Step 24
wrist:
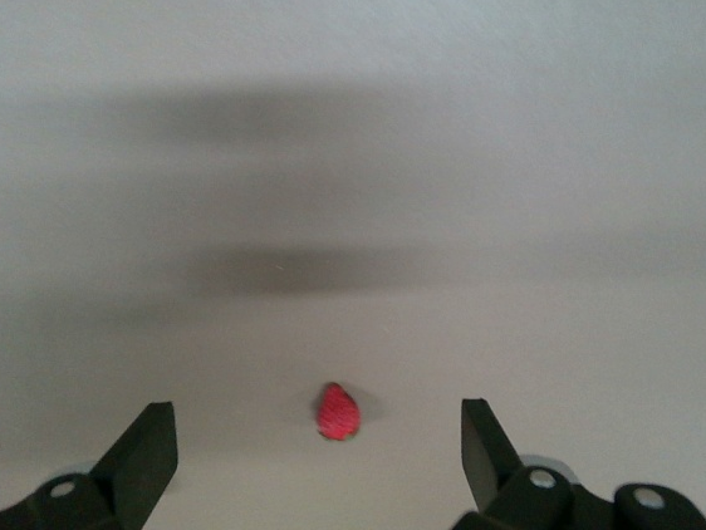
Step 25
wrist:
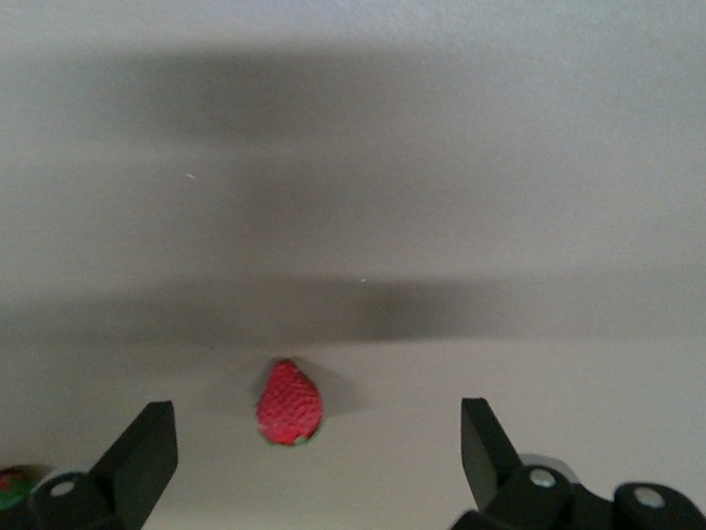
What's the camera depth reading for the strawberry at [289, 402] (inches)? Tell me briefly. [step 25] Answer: Approximately 8.7 inches.
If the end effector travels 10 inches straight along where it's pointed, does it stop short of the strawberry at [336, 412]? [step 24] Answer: no
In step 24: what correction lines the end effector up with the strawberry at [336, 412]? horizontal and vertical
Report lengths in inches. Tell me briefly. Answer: Roughly 0.1 inches right and 3.4 inches down.
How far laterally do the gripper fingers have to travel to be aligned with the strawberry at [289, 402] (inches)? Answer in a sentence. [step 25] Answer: It comes to 0.7 inches left.
